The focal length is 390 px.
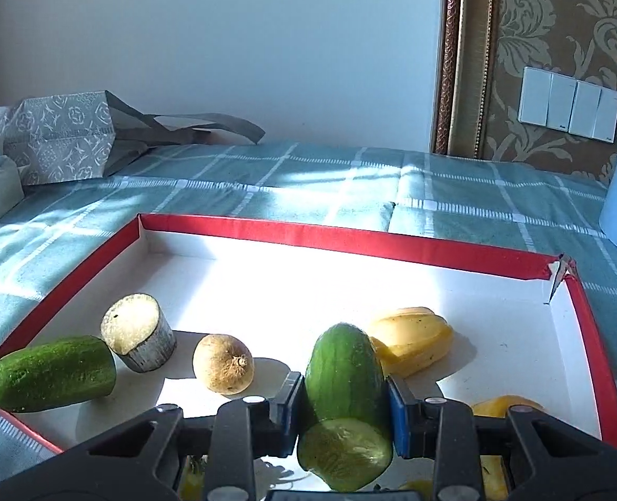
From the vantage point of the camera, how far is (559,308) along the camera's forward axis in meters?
0.21

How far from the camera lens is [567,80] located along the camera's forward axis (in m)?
0.46

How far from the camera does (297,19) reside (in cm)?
57.5

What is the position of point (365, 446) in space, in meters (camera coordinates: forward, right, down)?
(0.101, 0.016, 0.055)

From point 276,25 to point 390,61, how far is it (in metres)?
0.20

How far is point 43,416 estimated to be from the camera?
16.8 centimetres

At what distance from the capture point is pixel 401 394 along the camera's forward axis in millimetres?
105

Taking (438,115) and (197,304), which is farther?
(438,115)

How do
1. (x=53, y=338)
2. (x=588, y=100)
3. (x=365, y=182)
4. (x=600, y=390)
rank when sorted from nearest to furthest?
(x=600, y=390), (x=53, y=338), (x=365, y=182), (x=588, y=100)

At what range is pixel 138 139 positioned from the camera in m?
0.52

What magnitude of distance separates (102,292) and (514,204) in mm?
401

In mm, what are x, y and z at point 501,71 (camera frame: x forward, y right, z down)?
(497, 279, -276)

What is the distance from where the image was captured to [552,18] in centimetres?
43.0

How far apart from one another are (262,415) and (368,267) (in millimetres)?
175

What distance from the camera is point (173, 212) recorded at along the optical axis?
382 millimetres

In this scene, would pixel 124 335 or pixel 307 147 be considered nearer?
pixel 124 335

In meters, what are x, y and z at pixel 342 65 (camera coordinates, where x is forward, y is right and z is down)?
(0.593, 0.049, -0.304)

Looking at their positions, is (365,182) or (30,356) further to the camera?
(365,182)

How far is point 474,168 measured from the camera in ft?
1.57

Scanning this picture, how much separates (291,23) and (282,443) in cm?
65.3

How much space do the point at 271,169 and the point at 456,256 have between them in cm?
28.4

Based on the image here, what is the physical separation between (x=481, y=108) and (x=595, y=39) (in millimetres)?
237

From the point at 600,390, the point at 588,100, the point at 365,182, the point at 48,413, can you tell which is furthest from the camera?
the point at 588,100
